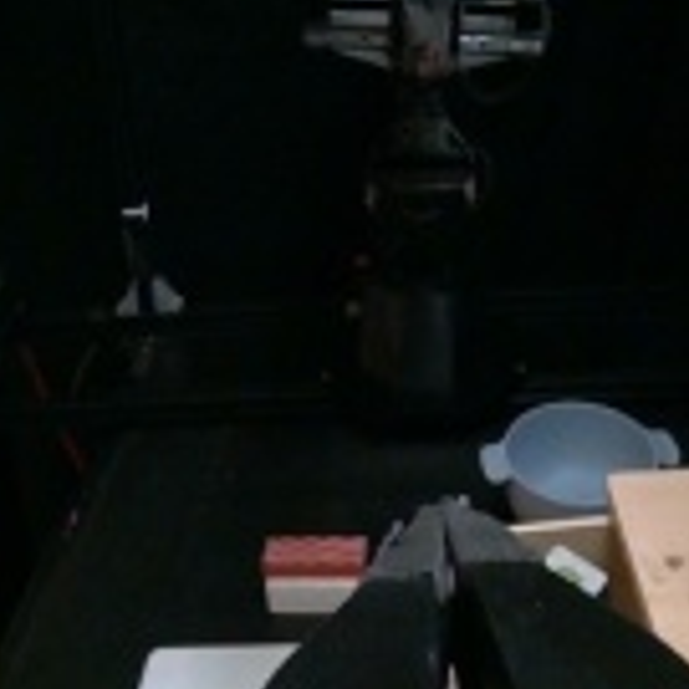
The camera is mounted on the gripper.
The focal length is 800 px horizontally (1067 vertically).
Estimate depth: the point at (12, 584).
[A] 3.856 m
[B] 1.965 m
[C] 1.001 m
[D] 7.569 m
C
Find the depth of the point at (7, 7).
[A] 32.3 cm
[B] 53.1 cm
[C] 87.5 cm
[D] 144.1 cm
C
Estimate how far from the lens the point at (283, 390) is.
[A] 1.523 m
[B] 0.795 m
B
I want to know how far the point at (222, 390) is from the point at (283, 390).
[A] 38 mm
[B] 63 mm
B
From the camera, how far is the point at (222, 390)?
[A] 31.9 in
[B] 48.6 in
A
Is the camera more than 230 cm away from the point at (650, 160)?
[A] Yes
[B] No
B
